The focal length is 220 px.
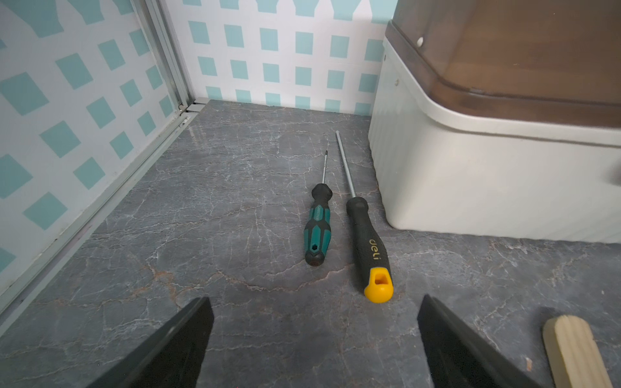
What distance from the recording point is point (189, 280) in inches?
7.40

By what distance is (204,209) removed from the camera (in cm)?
23.9

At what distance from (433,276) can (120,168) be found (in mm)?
443

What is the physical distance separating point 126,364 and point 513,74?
19.7 cm

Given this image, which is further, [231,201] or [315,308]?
[231,201]

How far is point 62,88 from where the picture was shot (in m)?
0.25

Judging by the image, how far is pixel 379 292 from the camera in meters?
0.17

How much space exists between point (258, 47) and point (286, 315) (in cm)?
39.1

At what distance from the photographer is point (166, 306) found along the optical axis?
174 mm

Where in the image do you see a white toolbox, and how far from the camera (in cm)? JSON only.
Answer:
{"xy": [487, 175], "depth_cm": 16.3}

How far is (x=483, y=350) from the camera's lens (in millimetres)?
66

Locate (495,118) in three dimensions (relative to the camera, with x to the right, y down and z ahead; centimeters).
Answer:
(10.9, -3.9, 13.0)

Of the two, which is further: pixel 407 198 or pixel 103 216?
pixel 103 216

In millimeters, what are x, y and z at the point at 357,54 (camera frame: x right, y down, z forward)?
(76, -215, 373)

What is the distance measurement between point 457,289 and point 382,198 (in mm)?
105

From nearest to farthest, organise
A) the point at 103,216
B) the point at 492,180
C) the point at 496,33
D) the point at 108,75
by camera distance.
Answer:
the point at 496,33 < the point at 492,180 < the point at 103,216 < the point at 108,75

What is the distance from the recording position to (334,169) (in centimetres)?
29.3

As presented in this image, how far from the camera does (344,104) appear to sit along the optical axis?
1.417 ft
